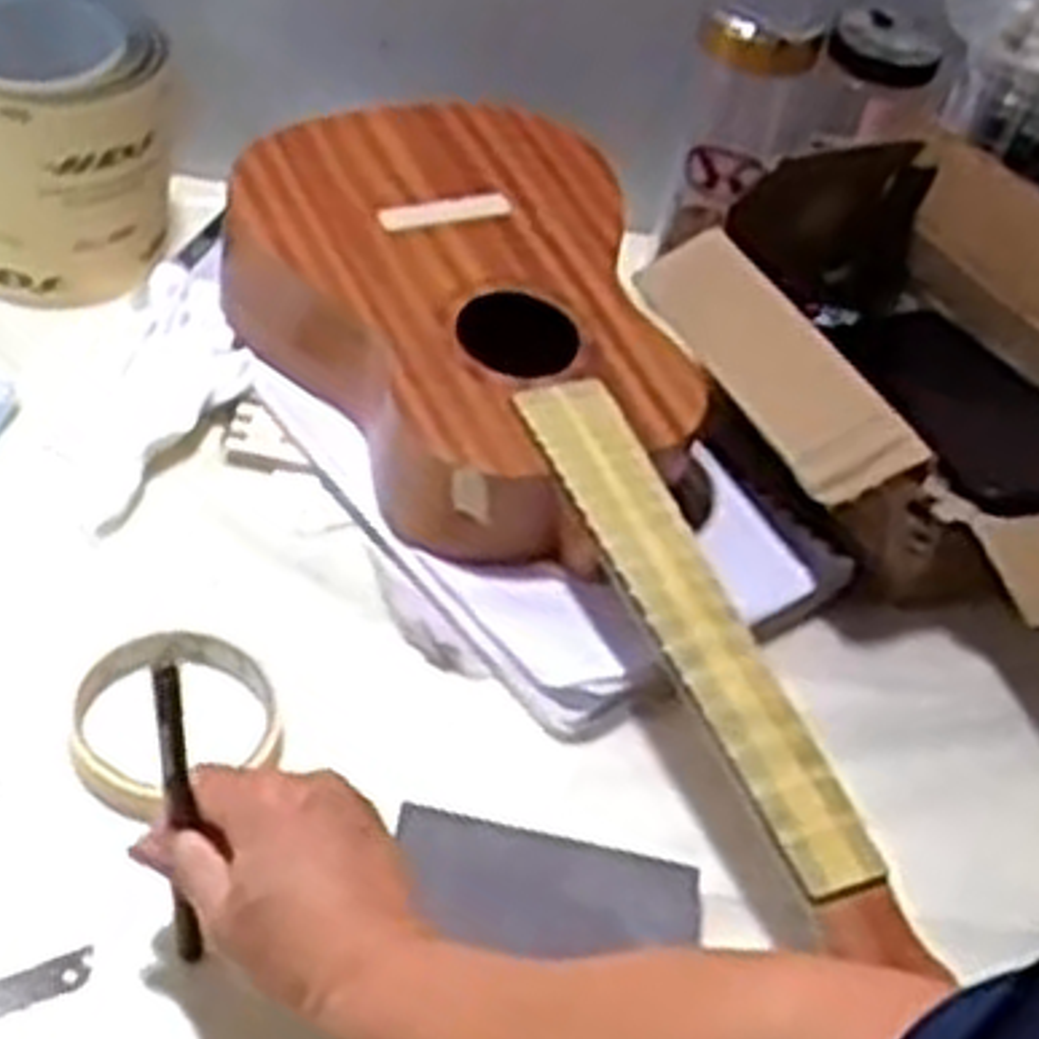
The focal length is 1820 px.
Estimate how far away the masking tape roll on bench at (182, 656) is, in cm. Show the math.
Edges: (69, 728), (283, 728)
True size ≈ 8.7 cm
Size in pixels = 283 - 69 = 214 px
Distance = focal length * true size / size in pixels = 1820 * 8.7 / 214 = 74.0 cm
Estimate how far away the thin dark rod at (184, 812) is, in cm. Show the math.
Edges: (172, 660), (199, 963)
True size ≈ 10.8 cm
Size in pixels = sqrt((199 - 172)^2 + (963 - 660)^2) = 304 px
Distance = focal length * true size / size in pixels = 1820 * 10.8 / 304 = 64.7 cm
